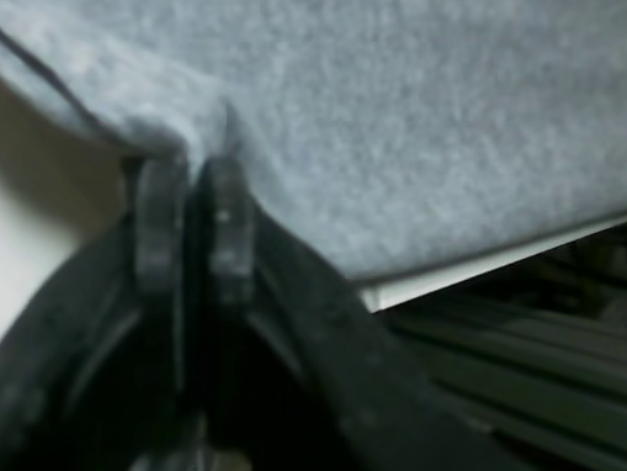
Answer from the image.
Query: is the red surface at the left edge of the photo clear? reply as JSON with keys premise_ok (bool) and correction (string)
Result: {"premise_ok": false, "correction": "The surface at the left edge is off-white, not red."}
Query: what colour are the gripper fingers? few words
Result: black / dark grey
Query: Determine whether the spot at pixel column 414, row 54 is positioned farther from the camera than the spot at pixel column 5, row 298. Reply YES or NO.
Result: YES.
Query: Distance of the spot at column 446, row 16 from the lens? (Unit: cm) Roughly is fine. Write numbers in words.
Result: Twenty-two centimetres.
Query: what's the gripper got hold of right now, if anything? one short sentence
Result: It's pinching a fold of grey fabric.
